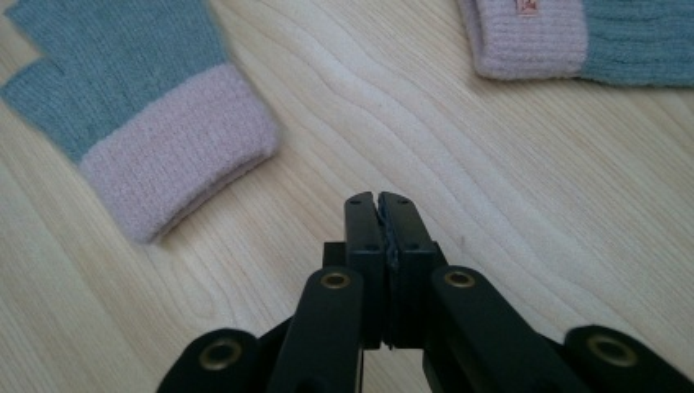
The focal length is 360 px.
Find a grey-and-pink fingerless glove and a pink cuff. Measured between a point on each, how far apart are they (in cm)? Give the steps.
Grey-and-pink fingerless glove: pixel (136, 94), depth ≈ 16.9 cm
Pink cuff: pixel (200, 135), depth ≈ 15.8 cm
Offset in the image plane ≈ 4.1 cm
Depth offset = 16.9 - 15.8 = 1.1 cm
Total distance = sqrt(offset in the image plane^2 + depth offset^2) = sqrt(4.1^2 + 1.1^2) = 4.2 cm
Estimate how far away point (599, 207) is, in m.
0.164
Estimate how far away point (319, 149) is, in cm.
17.2
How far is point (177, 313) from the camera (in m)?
0.156
